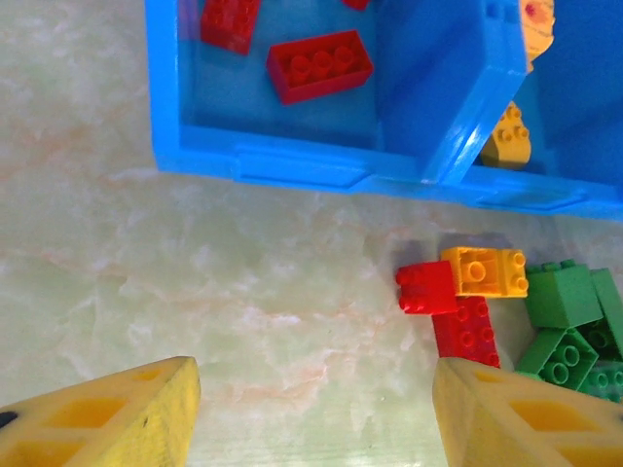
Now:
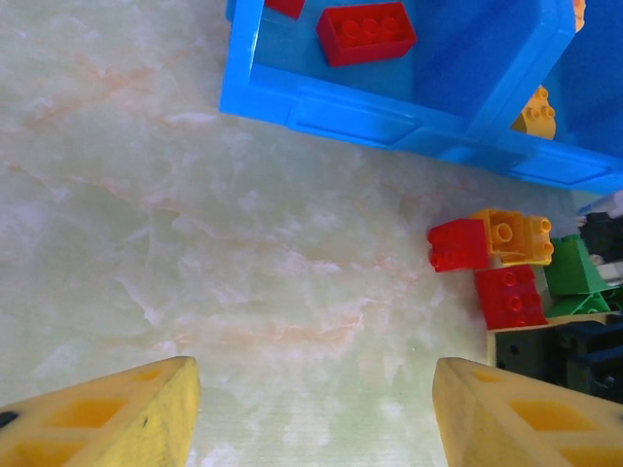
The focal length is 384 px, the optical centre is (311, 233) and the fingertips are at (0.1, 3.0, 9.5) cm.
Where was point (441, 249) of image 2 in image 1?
[409, 291]
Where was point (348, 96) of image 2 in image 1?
[291, 149]
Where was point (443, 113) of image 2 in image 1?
[397, 156]
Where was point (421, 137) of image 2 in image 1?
[377, 182]
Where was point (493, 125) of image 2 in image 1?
[450, 167]
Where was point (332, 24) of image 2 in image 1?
[279, 63]
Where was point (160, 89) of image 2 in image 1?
[101, 146]
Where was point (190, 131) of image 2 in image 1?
[135, 189]
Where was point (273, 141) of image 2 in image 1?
[224, 191]
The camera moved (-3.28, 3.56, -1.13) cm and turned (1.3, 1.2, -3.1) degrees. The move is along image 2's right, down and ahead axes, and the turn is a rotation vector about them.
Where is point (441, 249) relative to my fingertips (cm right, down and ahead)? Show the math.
In image 1: (409, 291)
Lens distortion: small
Corrected for the turn = (409, 291) rotated by (-1.3, -1.2, 3.1) degrees = (397, 305)
Disparity in y = 305 - 249 = 56 px
Pixels from centre = 305 - 233 = 72 px
Depth = (focal length * move down - pixels from centre * move ahead) / disparity = (384 * 3.56 - 72 * (-1.13)) / 56 = (1367.04 - (-81.36)) / 56 = 1448.4 / 56 = 25.9 cm
Right of the camera = (x - centre x) * depth / focal length = (441 - 311) * 25.9 / 384 = 8.8 cm
Down from the camera = (y - centre y) * depth / focal length = (249 - 233) * 25.9 / 384 = 1.1 cm
From the fingertips = (right, down, depth) - fingertips = (8.8, 1.1, 25.9) - (0.1, 3.0, 9.5) = (8.7, -1.9, 16.4) cm
Between the fingers? no
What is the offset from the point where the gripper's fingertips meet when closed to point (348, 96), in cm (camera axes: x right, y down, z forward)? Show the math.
In image 1: (291, 149)
Lens distortion: small
Corrected for the turn = (291, 149) rotated by (-1.3, -1.2, 3.1) degrees = (287, 157)
Disparity in x = 287 - 348 = -61 px
Pixels from centre = 287 - 311 = -24 px
Depth = (focal length * move right - pixels from centre * move ahead) / disparity = (384 * (-3.28) - (-24) * (-1.13)) / (-61) = (-1259.52 - 27.12) / (-61) = -1286.64 / (-61) = 21.1 cm
Right of the camera = (x - centre x) * depth / focal length = (348 - 311) * 21.1 / 384 = 2.0 cm
Down from the camera = (y - centre y) * depth / focal length = (96 - 233) * 21.1 / 384 = -7.5 cm
From the fingertips = (right, down, depth) - fingertips = (2.0, -7.5, 21.1) - (0.1, 3.0, 9.5) = (1.9, -10.5, 11.6) cm
Between the fingers? no
